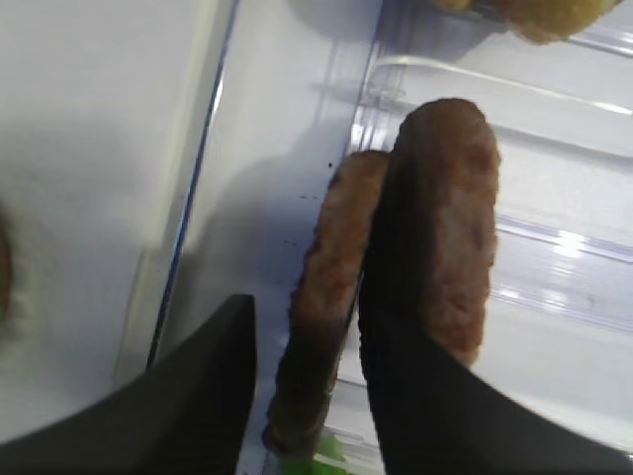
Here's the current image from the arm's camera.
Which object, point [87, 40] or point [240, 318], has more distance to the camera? Point [87, 40].
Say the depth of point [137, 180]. 20.1cm.
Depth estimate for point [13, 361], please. 20.8cm.
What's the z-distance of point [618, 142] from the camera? 19.4cm.
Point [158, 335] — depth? 20.7cm.
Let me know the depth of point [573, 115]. 19.4cm.
